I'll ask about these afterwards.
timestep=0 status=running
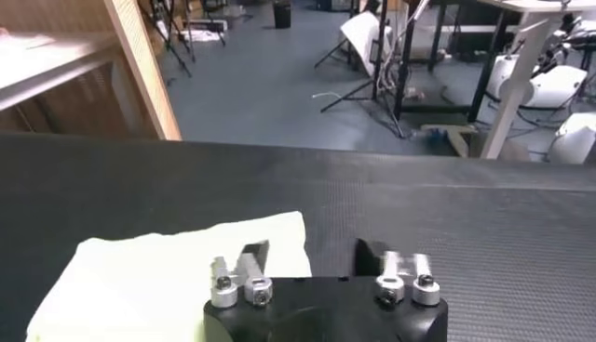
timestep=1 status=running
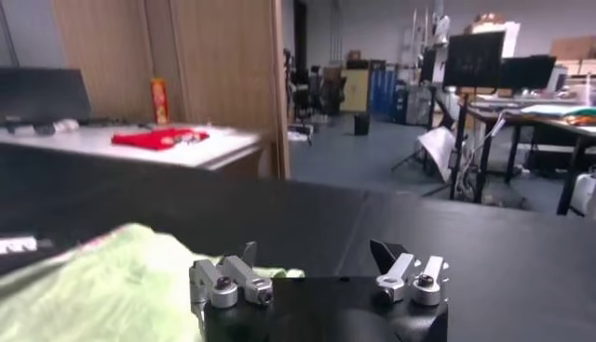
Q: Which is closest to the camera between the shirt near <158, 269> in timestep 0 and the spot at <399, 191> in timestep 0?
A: The shirt near <158, 269> in timestep 0.
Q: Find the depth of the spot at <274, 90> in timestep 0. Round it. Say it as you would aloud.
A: Two hundred fifty-five centimetres.
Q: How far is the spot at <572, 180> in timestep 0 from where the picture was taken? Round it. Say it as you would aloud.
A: Twenty-seven centimetres.
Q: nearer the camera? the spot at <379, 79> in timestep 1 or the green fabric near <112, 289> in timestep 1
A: The green fabric near <112, 289> in timestep 1.
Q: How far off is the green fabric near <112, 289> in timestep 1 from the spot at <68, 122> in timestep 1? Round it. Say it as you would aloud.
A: One hundred thirty-four centimetres.
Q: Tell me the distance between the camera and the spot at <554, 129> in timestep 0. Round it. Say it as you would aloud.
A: One hundred eighty-one centimetres.
